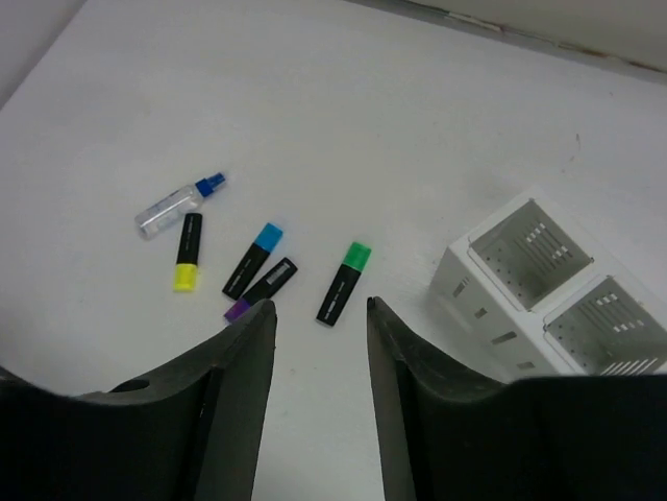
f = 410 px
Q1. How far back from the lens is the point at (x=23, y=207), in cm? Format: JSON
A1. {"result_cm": 58.7}

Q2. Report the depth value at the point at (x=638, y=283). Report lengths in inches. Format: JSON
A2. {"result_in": 13.3}

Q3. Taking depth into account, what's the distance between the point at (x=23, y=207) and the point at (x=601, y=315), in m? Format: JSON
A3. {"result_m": 0.739}

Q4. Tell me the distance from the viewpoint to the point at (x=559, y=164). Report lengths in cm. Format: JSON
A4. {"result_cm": 51.4}

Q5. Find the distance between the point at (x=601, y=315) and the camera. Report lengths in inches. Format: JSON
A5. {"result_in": 15.0}

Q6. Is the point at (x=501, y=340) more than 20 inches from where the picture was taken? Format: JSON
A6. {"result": false}

